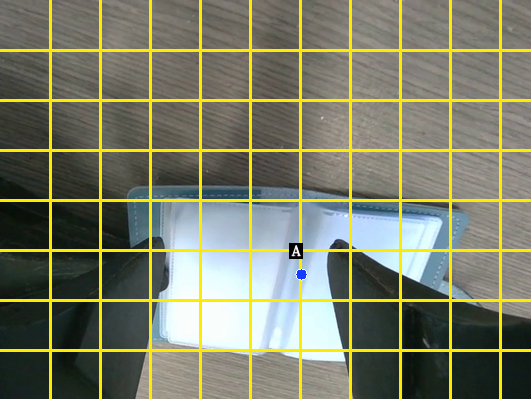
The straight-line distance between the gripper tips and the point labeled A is 4.3cm.
